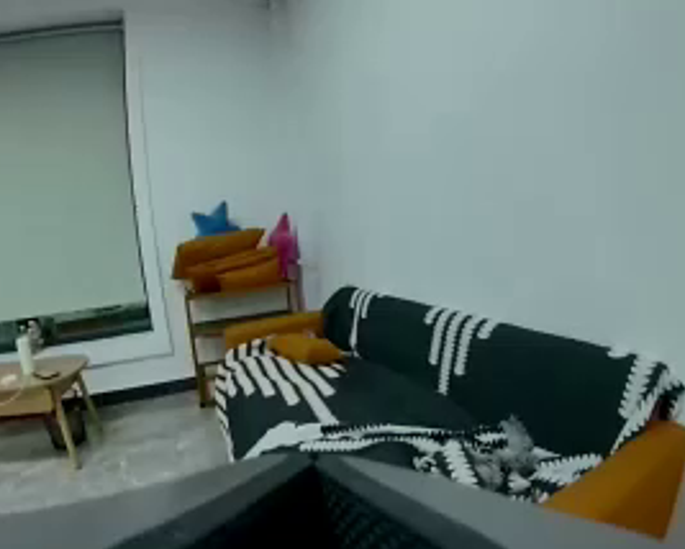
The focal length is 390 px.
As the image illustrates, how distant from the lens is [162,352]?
7.290ft

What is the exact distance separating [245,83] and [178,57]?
1.474 ft

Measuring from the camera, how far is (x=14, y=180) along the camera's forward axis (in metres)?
1.837

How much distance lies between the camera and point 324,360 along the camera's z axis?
61.57 inches

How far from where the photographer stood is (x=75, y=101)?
6.311 ft

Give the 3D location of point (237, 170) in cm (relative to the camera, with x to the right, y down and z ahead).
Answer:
(-64.2, -64.1, 226.4)

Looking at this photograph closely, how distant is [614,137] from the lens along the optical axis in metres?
0.718

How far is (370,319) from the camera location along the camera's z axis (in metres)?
1.649

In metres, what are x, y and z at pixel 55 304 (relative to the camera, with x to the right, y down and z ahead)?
(-1.770, 0.187, 2.026)

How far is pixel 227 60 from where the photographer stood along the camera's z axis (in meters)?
2.184

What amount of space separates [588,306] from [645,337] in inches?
5.91

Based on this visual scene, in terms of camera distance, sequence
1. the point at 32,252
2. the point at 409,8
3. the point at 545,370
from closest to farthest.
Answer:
the point at 545,370, the point at 409,8, the point at 32,252

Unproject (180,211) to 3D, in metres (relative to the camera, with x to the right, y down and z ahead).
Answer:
(-0.969, -0.380, 2.182)

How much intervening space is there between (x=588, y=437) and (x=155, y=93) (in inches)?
101.60

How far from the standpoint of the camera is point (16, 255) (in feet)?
6.221

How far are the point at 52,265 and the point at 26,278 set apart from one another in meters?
0.189

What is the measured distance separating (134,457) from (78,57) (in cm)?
233.3

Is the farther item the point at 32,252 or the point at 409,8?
the point at 32,252

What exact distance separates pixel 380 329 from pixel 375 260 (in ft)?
1.021

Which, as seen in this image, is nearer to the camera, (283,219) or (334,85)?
(334,85)

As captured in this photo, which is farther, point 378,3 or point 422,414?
point 378,3

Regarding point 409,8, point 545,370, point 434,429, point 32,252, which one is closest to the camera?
point 545,370

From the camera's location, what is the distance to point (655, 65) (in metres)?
0.598
